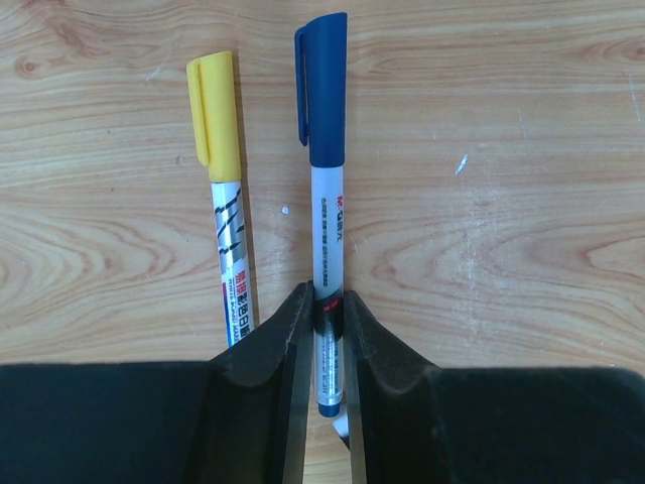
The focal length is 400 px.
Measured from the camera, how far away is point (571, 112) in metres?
0.13

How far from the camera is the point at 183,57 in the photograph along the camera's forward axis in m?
0.13

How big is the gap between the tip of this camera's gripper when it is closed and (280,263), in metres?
0.02

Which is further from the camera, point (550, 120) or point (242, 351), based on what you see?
point (550, 120)

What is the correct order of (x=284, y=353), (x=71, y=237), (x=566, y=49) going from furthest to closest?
1. (x=71, y=237)
2. (x=566, y=49)
3. (x=284, y=353)

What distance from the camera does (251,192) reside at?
0.14 m

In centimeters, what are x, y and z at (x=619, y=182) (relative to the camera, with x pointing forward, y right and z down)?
(13.5, 10.1, -2.2)

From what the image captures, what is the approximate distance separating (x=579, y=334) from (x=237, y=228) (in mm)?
136

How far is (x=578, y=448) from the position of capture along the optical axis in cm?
3.1

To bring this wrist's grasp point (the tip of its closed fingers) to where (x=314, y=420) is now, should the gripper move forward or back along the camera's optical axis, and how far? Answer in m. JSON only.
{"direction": "forward", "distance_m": 0.019}

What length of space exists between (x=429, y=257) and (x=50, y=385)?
12.9 centimetres

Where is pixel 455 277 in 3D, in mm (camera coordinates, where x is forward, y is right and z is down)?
(148, 47, 12)

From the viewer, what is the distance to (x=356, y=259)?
5.84 inches

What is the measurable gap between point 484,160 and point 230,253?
3.72 inches

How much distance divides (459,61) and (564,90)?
3.6 cm

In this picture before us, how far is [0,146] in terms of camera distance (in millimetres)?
146

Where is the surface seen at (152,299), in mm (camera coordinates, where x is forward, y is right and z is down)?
(158, -71, 22)

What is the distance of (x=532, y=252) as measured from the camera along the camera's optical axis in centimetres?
14.3

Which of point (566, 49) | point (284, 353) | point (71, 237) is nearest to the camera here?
point (284, 353)

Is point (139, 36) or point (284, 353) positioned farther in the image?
point (139, 36)

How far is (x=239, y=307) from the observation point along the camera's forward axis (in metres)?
0.14

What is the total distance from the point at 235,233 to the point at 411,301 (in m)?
0.07

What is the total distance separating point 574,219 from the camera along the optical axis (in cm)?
13.9

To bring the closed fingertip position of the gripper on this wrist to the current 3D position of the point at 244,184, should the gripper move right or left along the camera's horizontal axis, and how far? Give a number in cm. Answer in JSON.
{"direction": "left", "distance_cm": 3.0}

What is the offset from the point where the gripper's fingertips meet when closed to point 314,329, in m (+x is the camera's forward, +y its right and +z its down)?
(-0.011, -0.004, 0.011)

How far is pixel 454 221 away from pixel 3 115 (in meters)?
0.17

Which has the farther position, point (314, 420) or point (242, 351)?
point (314, 420)
